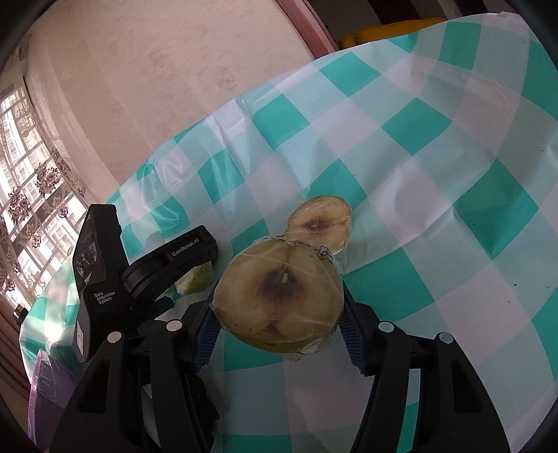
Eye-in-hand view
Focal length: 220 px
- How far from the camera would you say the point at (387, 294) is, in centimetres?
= 13.4
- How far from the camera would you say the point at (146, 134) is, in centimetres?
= 73.7
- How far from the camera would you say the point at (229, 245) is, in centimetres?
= 27.5
